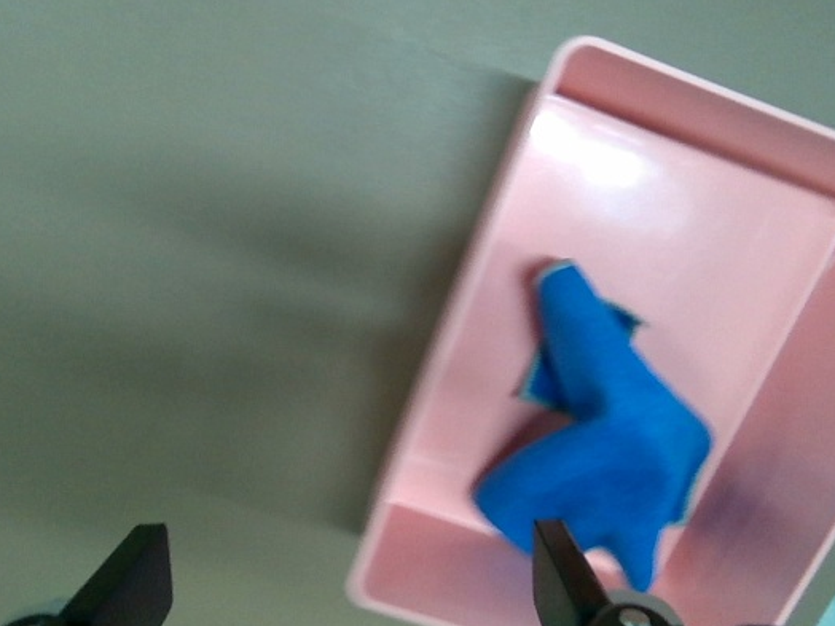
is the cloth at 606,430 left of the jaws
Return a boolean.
false
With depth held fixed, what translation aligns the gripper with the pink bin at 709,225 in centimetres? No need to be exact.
right: 22 and up: 8
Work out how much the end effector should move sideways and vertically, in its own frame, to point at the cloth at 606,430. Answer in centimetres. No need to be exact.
right: 13 and down: 3
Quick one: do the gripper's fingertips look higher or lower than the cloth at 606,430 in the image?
lower
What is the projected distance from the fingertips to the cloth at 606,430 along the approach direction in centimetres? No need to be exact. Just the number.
18
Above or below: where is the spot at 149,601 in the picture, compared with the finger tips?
below
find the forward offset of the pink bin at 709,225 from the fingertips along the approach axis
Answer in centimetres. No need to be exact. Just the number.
24
